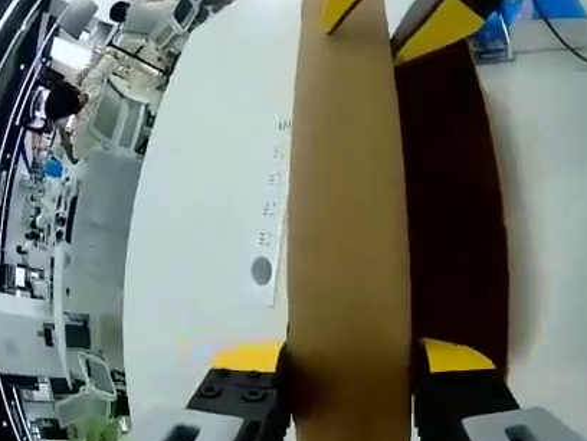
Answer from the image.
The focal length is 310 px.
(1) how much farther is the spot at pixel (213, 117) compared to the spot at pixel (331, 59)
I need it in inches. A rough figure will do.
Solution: 19
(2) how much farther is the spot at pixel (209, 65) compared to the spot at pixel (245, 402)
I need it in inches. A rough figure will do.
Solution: 24
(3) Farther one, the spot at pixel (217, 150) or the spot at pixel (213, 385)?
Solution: spot at pixel (217, 150)
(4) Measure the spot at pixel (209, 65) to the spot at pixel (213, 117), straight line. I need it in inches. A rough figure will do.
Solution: 8
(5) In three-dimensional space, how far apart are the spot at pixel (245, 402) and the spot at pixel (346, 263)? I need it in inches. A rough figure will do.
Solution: 2
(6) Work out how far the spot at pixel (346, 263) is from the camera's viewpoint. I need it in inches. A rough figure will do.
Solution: 4
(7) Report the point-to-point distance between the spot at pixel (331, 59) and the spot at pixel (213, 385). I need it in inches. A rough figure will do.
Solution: 5
